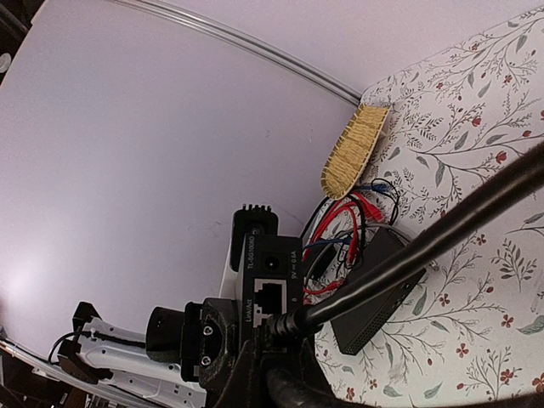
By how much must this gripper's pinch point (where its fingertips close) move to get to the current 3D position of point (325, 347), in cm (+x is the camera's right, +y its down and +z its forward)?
(8.3, 18.5, 33.7)

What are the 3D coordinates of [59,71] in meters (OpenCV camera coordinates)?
(-0.550, -0.336, 0.552)

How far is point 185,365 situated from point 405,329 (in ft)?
0.829

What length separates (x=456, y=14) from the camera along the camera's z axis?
31.8 cm

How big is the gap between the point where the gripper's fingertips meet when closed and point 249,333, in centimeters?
1.4

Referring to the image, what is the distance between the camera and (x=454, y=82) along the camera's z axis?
14.33 inches

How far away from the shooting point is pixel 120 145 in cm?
61.3

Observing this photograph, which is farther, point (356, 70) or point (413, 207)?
point (356, 70)

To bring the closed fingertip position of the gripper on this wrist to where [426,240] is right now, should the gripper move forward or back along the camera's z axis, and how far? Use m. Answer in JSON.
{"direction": "back", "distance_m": 0.048}

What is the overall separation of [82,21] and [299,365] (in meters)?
0.879

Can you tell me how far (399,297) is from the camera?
1.049 feet

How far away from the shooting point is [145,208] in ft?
2.099

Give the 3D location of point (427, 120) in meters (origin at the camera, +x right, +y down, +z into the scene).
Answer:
(0.247, -0.132, 0.406)

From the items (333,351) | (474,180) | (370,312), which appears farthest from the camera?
(333,351)

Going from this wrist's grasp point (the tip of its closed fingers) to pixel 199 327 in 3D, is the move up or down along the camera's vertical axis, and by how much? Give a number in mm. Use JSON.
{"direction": "down", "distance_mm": 42}

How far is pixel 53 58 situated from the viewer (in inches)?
21.35

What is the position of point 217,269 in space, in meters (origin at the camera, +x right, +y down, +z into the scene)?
(-0.138, 0.163, 0.691)

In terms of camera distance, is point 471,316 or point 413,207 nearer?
point 471,316

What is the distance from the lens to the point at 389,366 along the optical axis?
29.2cm

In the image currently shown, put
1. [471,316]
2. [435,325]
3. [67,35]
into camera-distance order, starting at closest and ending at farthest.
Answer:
[471,316], [435,325], [67,35]

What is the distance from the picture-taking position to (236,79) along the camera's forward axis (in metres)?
0.669

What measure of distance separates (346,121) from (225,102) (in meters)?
0.322

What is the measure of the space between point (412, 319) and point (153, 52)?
758 millimetres

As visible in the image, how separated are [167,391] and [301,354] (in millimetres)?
461

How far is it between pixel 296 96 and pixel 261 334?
0.696m

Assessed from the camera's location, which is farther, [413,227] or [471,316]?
[413,227]

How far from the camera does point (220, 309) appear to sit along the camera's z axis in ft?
0.535
